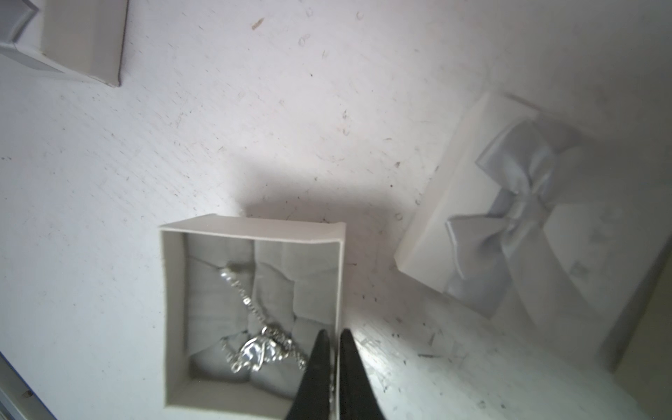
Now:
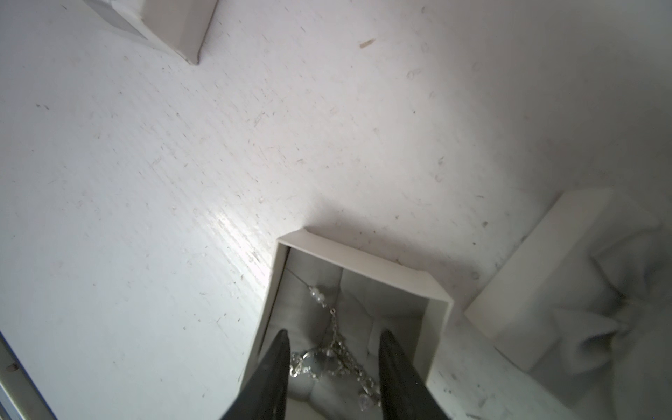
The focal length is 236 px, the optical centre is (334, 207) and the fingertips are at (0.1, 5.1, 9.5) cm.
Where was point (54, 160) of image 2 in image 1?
[23, 202]
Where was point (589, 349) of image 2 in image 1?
[484, 252]
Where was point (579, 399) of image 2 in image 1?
[498, 306]
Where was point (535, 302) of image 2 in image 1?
[437, 223]
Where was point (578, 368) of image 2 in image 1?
[475, 273]
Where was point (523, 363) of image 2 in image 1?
[438, 285]
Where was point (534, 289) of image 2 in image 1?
[436, 211]
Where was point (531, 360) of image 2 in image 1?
[444, 280]
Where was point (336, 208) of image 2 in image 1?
[261, 184]
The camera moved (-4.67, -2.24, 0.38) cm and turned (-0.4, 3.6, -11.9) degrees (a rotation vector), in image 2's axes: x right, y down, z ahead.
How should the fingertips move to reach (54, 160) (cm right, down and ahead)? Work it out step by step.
Match in image 1: (23, 202)
Lens distortion: small
With the camera's turn undone = (23, 202) rotated by (0.4, -3.6, 11.9) degrees = (-13, 128)
Parallax in x = -13 - 54 = -67 px
Pixels from centre = -13 - 334 = -347 px
Depth = (focal length * move right - pixels from centre * move ahead) / parallax = (236 * (-4.67) - (-347) * 0.38) / (-67) = (-1102.12 - (-131.86)) / (-67) = -970.26 / (-67) = 14.5 cm
Right of the camera ≈ -17.2 cm
Down from the camera ≈ -2.7 cm
From the fingertips = (right, down, depth) - fingertips = (-17.2, -2.7, 14.5) - (0.1, 5.1, 9.5) = (-17.3, -7.8, 5.0) cm
Between the fingers? no
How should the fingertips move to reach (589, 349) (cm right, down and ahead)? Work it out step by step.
Match in image 1: (484, 252)
Lens distortion: small
With the camera's turn undone = (484, 252) rotated by (0.4, -3.6, 11.9) degrees = (452, 276)
Parallax in x = 452 - 589 = -137 px
Pixels from centre = 452 - 334 = 118 px
Depth = (focal length * move right - pixels from centre * move ahead) / parallax = (236 * (-4.67) - 118 * 0.38) / (-137) = (-1102.12 - 44.84) / (-137) = -1146.96 / (-137) = 8.4 cm
Right of the camera ≈ 9.1 cm
Down from the camera ≈ 4.7 cm
From the fingertips = (right, down, depth) - fingertips = (9.1, 4.7, 8.4) - (0.1, 5.1, 9.5) = (9.0, -0.4, -1.1) cm
Between the fingers? no
